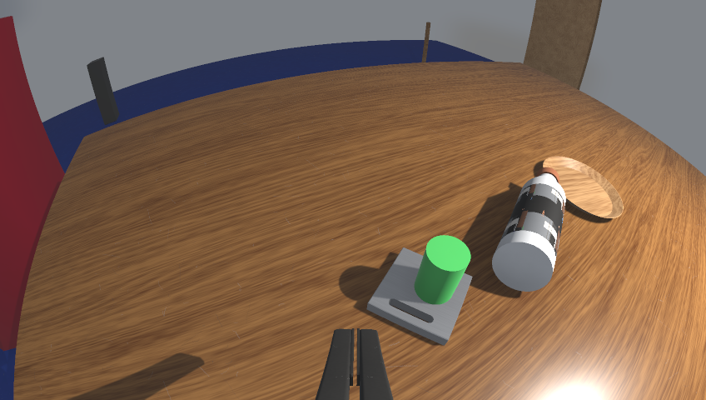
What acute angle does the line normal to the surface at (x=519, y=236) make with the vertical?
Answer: Around 33°
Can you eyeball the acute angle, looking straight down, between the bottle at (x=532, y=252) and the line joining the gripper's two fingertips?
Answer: Around 53°
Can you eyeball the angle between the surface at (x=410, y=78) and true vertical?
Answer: Around 90°
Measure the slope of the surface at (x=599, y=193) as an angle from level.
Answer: Around 0°
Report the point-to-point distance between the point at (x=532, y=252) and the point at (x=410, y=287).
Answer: Around 96 millimetres
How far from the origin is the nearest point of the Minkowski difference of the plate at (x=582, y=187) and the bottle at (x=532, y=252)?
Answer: Around 12 millimetres
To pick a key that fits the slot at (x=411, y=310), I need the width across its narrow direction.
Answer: Around 6 millimetres
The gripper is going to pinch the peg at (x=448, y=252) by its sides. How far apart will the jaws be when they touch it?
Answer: Around 31 millimetres
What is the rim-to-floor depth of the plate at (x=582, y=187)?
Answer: Around 10 millimetres
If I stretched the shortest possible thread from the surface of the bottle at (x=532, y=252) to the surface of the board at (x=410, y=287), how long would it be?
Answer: Around 21 millimetres
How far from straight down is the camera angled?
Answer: Around 50°
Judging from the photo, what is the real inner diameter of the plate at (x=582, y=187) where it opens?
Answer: Around 136 millimetres
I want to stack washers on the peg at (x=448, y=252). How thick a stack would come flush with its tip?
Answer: Around 41 millimetres
